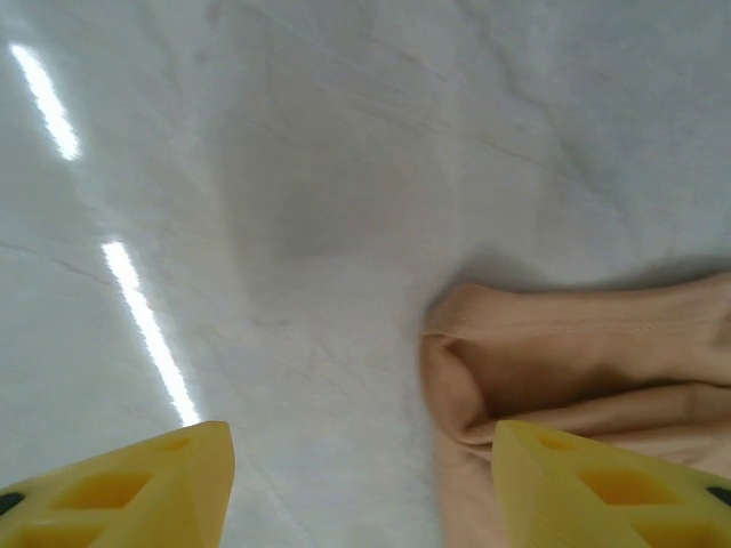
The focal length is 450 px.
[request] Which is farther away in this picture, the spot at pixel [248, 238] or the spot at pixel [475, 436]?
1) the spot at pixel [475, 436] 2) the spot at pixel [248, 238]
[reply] 1)
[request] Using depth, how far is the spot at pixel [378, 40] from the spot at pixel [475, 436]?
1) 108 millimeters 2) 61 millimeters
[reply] 1)
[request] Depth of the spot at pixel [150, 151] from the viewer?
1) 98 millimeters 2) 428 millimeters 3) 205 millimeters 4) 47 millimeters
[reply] 1)
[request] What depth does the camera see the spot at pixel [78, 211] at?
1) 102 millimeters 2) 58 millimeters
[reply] 1)
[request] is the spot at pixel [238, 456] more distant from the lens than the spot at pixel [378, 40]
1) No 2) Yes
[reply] 2)
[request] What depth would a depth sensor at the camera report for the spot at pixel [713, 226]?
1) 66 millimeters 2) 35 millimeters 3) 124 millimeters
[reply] 3)
